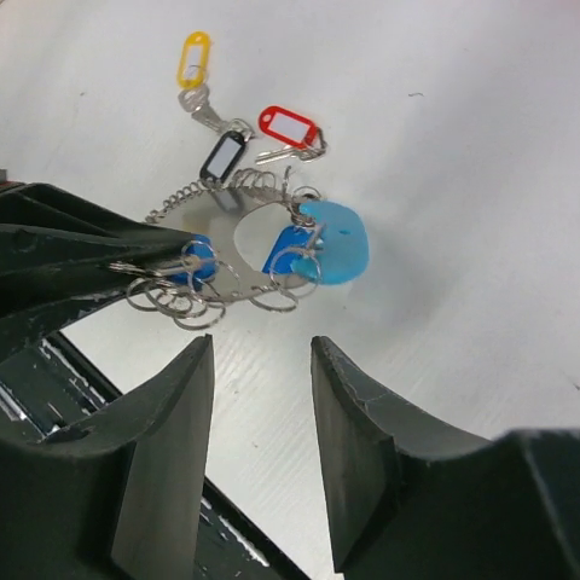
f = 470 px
Turning the image 90 degrees clockwise, in which half would the yellow tag at column 191, row 73 land, bottom or top?
top

If we want the yellow tag at column 191, row 73 and the red tag at column 294, row 129 less likely to touch, which way should the yellow tag at column 191, row 73 be nudged sideways in the picture, right or left?
left

